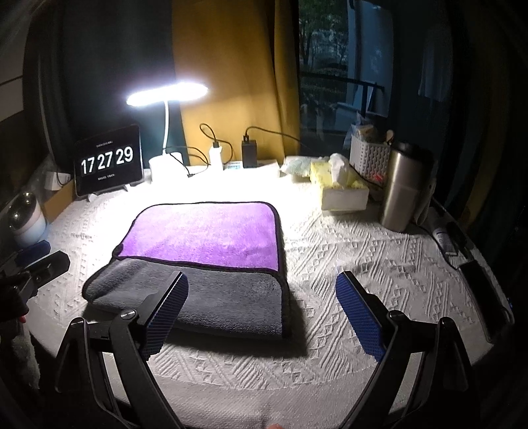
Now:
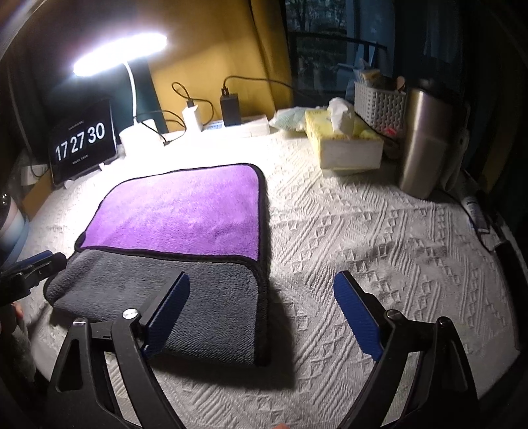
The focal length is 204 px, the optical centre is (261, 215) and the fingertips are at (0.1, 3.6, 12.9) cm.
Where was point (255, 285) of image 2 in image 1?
[279, 286]
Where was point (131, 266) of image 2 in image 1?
[177, 274]
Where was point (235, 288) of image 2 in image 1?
[264, 289]
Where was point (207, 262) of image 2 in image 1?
[242, 272]
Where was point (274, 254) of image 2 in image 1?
[288, 268]
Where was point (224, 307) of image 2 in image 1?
[258, 300]
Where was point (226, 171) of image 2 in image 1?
[248, 207]
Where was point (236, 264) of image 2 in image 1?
[264, 273]
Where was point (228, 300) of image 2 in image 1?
[260, 296]
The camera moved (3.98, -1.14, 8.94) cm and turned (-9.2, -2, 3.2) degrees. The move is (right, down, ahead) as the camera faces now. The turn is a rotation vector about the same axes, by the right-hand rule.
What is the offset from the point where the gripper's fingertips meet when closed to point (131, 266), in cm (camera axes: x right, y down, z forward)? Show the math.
In image 1: (177, 274)
Lens distortion: too large to triangulate
Estimated depth ≈ 19.1 cm
Right of the camera ≈ -14.7 cm
Down from the camera ≈ 5.8 cm
From the fingertips = (right, down, depth) − fingertips = (-14.7, 5.8, 19.1) − (0.1, 3.6, 12.9) = (-14.8, 2.2, 6.2) cm
Between the fingers? no
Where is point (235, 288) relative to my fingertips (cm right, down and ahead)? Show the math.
In image 1: (264, 289)
Lens distortion: small
With the camera's turn undone = (264, 289) rotated by (9.2, 2, -3.2) degrees = (274, 253)
Shift in x = 274 − 235 = 39 px
Pixels from centre = 274 − 261 = 13 px
Depth = (focal length × move right − pixels from centre × move ahead) / shift = (204 × 3.98 − 13 × 8.94) / 39 = (811.92 − 116.22) / 39 = 695.7 / 39 = 17.8 cm
Right of the camera ≈ -2.4 cm
Down from the camera ≈ 6.7 cm
From the fingertips = (right, down, depth) − fingertips = (-2.4, 6.7, 17.8) − (0.1, 3.6, 12.9) = (-2.5, 3.1, 4.9) cm
Between the fingers? no
